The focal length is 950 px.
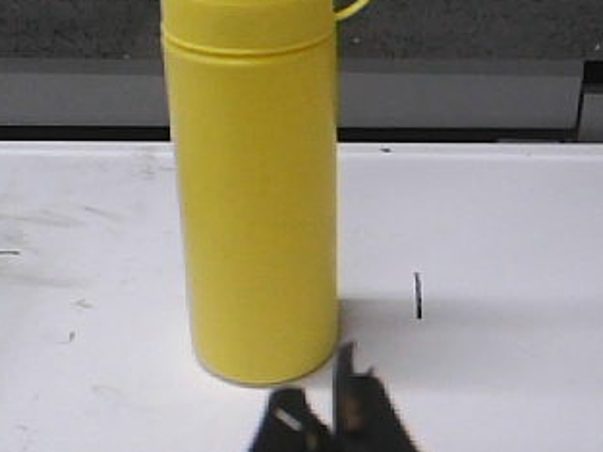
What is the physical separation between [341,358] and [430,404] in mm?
40

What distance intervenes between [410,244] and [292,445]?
1.305 ft

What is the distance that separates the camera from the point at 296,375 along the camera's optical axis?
0.395 m

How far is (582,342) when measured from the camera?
417mm

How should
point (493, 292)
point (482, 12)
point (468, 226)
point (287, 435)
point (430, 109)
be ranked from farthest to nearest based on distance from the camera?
point (430, 109) → point (482, 12) → point (468, 226) → point (493, 292) → point (287, 435)

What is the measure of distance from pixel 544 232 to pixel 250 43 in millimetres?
240

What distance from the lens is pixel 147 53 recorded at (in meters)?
0.565

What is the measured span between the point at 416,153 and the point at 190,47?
0.919ft

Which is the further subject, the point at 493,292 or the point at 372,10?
the point at 372,10

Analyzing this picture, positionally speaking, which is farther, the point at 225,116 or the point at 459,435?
the point at 459,435

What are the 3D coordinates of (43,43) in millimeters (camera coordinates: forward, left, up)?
(567, 154, 109)

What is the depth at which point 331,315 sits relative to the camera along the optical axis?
0.403 m

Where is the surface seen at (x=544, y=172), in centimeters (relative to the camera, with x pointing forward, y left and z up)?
(55.4, -14.2, 3.1)

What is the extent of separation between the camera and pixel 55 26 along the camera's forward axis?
22.06 inches

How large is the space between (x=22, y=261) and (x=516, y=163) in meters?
0.286

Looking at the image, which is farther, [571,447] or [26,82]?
[26,82]

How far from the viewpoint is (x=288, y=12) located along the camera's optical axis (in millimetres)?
316

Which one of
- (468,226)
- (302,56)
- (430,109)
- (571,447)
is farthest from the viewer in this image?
(430,109)

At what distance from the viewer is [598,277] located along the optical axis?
0.461 m

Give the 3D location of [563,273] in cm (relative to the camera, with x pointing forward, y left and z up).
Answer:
(46.3, -12.7, -2.3)

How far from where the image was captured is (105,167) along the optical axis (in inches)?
22.63

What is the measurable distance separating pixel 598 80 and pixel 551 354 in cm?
23.2

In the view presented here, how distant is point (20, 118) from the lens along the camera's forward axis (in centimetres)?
60.9
